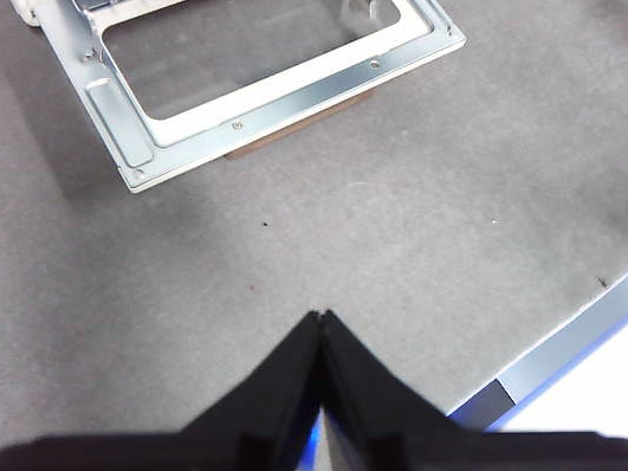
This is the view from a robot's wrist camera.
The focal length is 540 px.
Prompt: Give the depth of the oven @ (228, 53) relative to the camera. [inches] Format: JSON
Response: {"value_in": 17.6}

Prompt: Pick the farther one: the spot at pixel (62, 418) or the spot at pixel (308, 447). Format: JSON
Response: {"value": "spot at pixel (62, 418)"}

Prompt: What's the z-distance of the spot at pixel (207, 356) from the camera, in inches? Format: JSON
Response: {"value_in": 14.5}

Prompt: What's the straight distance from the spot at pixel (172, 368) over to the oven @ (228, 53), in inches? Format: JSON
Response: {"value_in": 10.1}

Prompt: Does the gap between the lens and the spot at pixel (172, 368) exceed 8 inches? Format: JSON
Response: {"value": true}

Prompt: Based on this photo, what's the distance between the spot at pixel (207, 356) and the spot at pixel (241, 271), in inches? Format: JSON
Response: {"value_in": 2.5}

